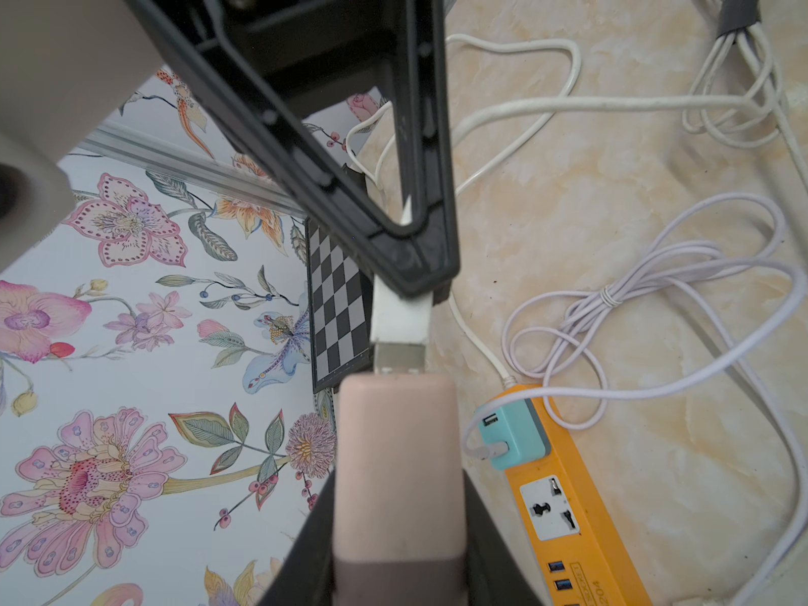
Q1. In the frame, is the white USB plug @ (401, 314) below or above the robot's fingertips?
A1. above

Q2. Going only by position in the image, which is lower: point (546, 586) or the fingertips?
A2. point (546, 586)

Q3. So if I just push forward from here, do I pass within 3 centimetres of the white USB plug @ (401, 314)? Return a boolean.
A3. false

